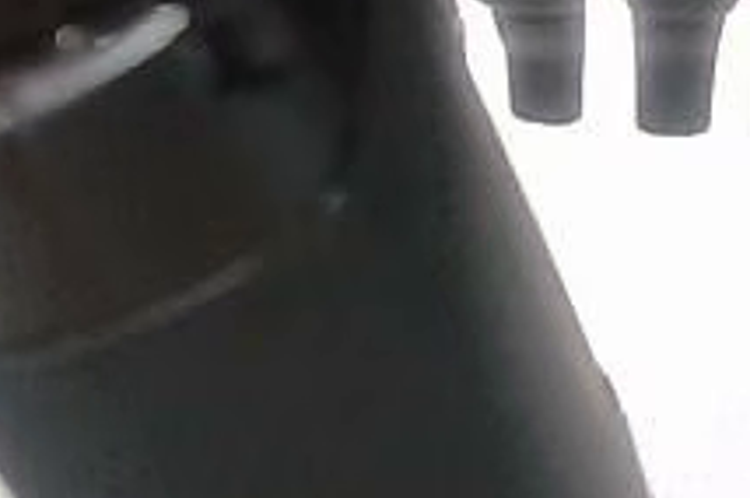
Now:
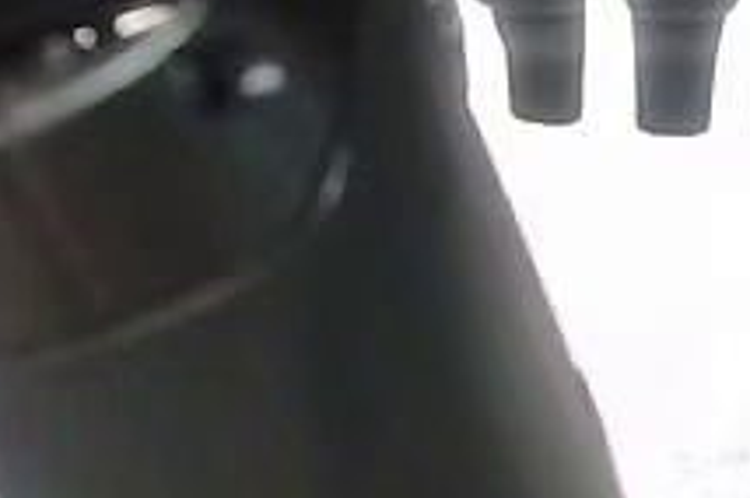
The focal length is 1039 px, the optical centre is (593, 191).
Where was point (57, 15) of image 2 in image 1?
on the gripper
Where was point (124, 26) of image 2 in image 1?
moved
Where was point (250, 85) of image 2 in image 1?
moved
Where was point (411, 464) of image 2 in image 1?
on the gripper
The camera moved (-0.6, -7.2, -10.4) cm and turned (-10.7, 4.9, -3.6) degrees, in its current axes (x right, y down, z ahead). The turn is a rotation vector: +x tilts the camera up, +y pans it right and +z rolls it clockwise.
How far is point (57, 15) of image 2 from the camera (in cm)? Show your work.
Match in image 1: it moves with the camera, so can't triangulate
Depth ≈ 5.7 cm
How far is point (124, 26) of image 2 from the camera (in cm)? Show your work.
Match in image 1: it moved, so can't triangulate
Depth ≈ 5.6 cm
